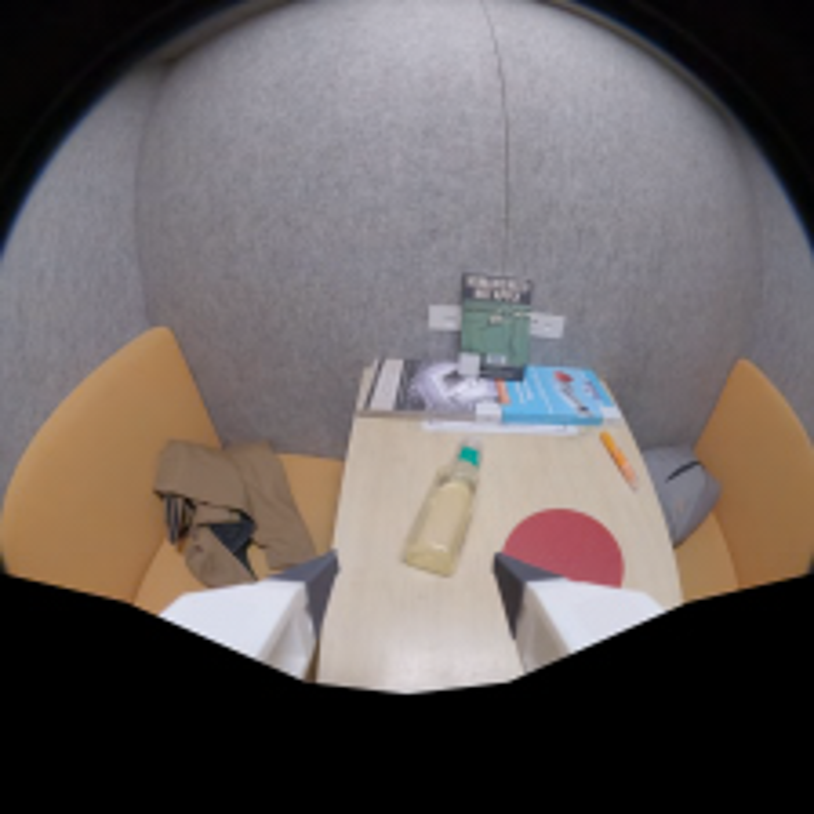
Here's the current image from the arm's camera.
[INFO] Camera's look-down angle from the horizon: 37°
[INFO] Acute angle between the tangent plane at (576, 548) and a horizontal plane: 2°
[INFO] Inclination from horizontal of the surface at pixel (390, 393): 2°
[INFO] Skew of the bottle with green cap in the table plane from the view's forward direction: 19°
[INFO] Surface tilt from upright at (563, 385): 89°
